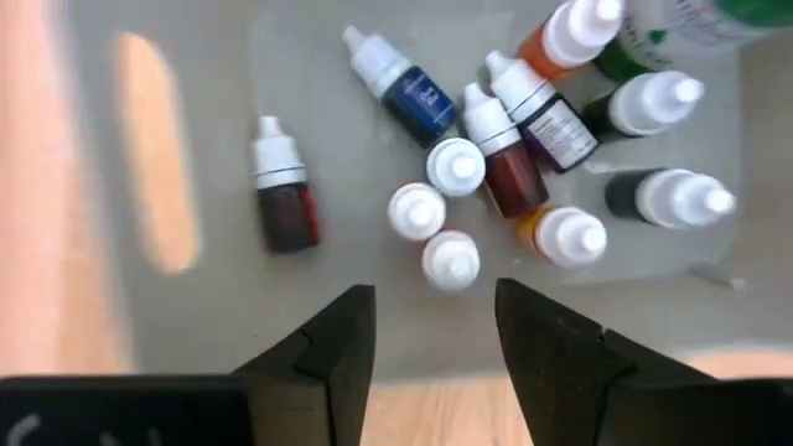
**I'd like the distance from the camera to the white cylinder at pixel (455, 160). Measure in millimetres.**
124

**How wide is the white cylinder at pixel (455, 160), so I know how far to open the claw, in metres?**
0.018

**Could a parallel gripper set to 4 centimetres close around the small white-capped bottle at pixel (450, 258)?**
Yes.

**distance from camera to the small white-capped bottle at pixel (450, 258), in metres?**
0.116

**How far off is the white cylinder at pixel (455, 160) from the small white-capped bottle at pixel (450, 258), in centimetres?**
3.1

